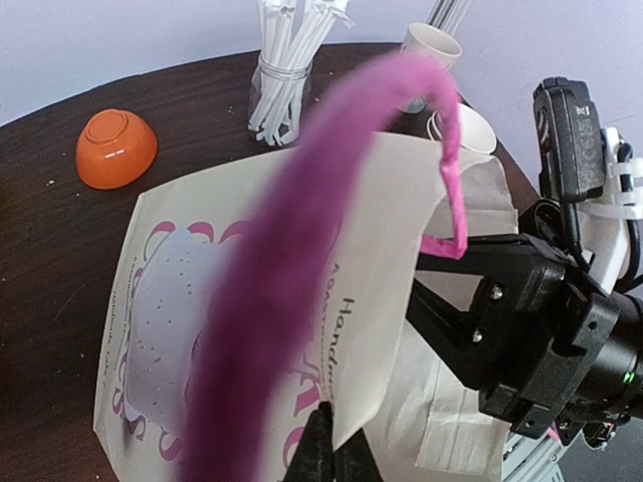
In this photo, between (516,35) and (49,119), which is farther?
(516,35)

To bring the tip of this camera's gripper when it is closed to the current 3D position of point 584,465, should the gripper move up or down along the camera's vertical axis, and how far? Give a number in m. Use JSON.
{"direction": "down", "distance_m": 0.271}

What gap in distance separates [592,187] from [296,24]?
0.284m

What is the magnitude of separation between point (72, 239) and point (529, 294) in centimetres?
43.2

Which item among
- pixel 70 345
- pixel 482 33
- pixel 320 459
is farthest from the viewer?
pixel 482 33

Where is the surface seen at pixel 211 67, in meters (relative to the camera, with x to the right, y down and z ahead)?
(-0.200, -0.307, 0.485)

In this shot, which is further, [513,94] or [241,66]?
[513,94]

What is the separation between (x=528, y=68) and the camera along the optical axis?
51.8cm

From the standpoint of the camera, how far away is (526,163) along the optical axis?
1.987 ft

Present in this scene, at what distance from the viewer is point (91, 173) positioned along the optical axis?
335 mm

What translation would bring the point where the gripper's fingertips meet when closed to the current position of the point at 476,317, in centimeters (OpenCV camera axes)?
(6.1, -2.4, 3.9)

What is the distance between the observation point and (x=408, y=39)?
1.418 feet

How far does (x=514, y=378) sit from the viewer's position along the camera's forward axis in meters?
0.118

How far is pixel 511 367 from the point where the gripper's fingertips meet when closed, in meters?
0.081

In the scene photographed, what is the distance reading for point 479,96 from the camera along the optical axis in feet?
2.130

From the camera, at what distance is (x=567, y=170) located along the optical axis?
0.112 meters

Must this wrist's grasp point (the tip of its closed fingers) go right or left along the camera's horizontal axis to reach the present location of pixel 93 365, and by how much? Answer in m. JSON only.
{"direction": "left", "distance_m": 0.242}

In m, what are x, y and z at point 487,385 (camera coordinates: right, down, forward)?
(0.067, 0.057, 0.127)

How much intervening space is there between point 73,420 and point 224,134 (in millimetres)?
397

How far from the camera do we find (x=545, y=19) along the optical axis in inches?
17.23

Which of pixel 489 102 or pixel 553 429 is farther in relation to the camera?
pixel 489 102

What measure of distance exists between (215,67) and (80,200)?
0.310 m

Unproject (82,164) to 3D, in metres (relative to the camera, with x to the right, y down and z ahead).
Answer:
(-0.305, -0.107, 0.329)

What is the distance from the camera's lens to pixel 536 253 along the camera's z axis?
0.369 ft

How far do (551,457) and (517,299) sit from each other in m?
0.414

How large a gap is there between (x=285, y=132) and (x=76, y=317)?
0.348 m

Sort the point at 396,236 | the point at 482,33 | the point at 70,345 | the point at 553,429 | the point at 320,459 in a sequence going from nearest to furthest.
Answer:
1. the point at 320,459
2. the point at 396,236
3. the point at 70,345
4. the point at 553,429
5. the point at 482,33
